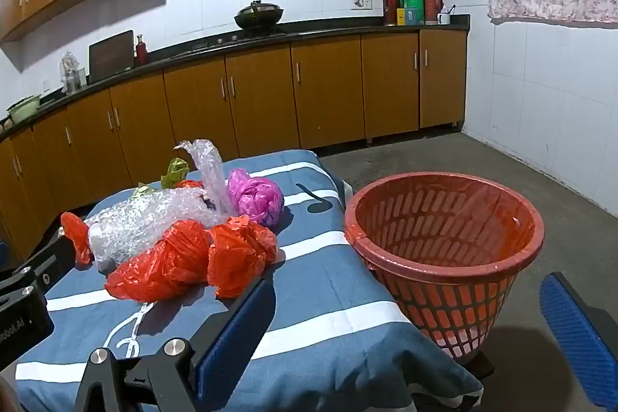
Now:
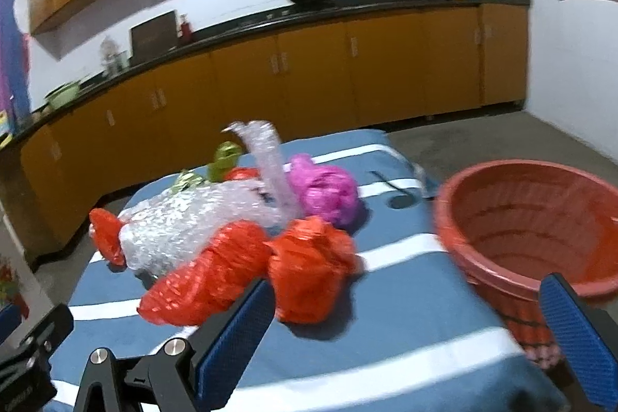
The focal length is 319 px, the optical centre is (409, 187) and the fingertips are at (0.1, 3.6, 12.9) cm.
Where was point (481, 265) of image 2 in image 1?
[378, 254]
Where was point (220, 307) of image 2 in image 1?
[169, 287]
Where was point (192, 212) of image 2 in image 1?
[149, 212]
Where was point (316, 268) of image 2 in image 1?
[241, 249]
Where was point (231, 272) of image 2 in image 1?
[179, 258]
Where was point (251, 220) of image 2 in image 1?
[195, 219]
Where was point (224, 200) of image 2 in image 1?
[175, 202]
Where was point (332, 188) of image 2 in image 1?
[260, 195]
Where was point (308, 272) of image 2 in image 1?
[234, 251]
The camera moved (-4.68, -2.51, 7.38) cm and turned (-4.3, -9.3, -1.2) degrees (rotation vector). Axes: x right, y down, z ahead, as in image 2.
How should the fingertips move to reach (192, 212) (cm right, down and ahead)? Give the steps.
In image 1: (149, 212)
Lens distortion: too large to triangulate
Depth ≈ 26.4 cm
Right of the camera ≈ -21.7 cm
Down from the camera ≈ 2.6 cm
Offset = (right, down, depth) - fingertips = (-21.7, 2.6, 26.4) - (0.1, 3.6, 12.9) = (-21.8, -1.0, 13.5) cm
Between the fingers? no
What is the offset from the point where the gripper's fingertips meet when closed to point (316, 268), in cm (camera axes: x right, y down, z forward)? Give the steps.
In image 1: (241, 249)
Lens distortion: too large to triangulate
Depth ≈ 24.6 cm
Right of the camera ≈ -7.6 cm
Down from the camera ≈ 6.6 cm
Offset = (right, down, depth) - fingertips = (-7.6, 6.6, 24.6) - (0.1, 3.6, 12.9) = (-7.7, 3.0, 11.7) cm
Between the fingers? no
